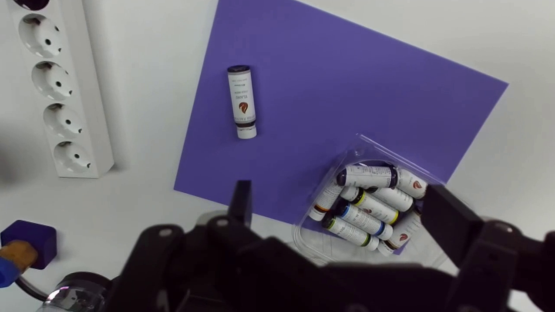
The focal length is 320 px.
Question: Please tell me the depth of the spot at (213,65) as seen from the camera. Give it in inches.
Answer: Around 13.7 in.

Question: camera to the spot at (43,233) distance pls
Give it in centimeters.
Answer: That's 43.2 cm.

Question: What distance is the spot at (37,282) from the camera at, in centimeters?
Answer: That's 48.6 cm.

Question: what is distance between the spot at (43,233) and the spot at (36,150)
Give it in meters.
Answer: I'd say 0.120 m.

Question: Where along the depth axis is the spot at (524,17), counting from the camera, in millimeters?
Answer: It's roughly 325 mm from the lens.

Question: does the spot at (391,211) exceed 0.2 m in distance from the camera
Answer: Yep

